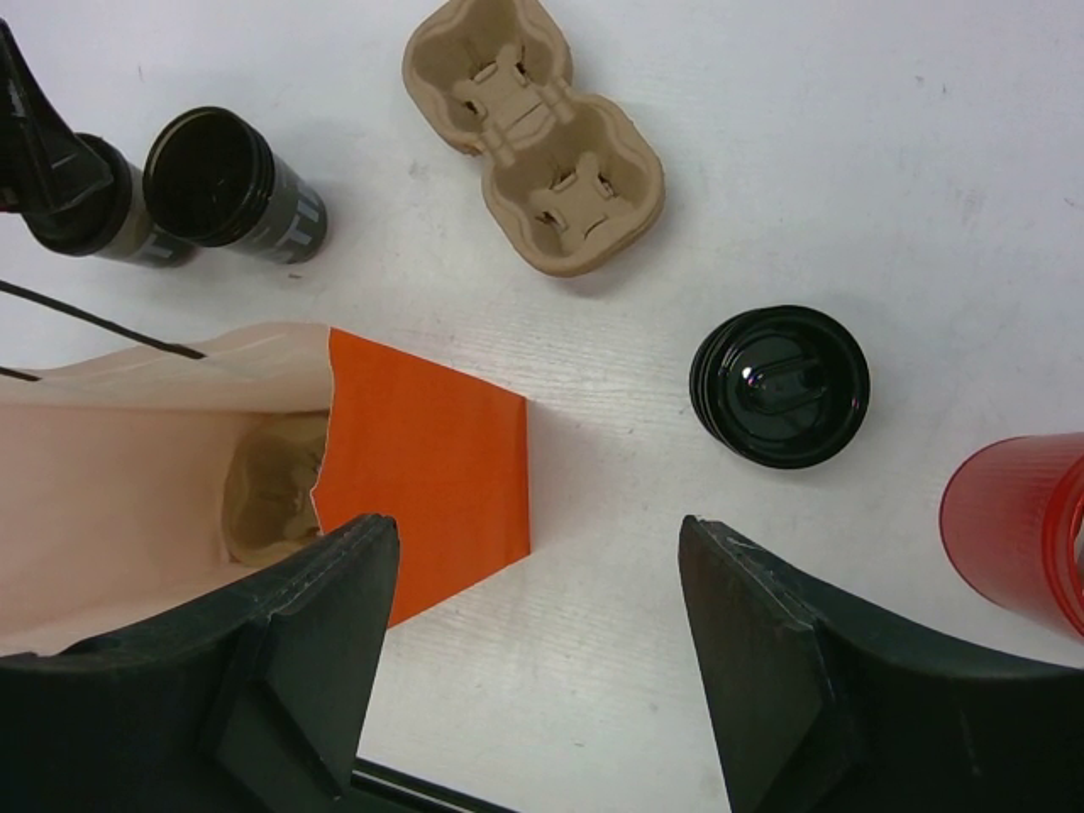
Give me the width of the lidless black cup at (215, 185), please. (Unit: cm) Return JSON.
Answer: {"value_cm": 7.8}
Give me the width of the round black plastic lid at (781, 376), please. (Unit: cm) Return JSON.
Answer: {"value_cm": 9.6}
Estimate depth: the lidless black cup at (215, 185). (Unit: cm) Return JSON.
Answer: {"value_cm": 44.2}
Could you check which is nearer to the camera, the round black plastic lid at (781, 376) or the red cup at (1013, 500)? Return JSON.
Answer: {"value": "red cup"}
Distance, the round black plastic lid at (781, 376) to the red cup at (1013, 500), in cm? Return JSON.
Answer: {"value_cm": 12.6}
